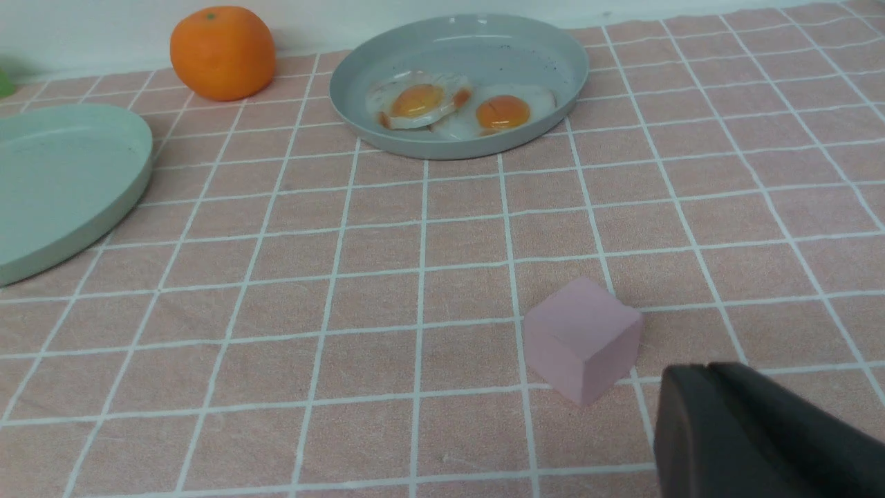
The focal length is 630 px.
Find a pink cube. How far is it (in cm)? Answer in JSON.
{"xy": [582, 329], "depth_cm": 25.0}
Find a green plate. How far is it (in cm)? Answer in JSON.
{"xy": [75, 147], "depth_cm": 46.4}
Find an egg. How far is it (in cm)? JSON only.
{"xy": [416, 97], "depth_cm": 44.7}
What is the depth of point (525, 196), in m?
0.375
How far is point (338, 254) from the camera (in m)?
0.354
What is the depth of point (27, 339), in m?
0.330
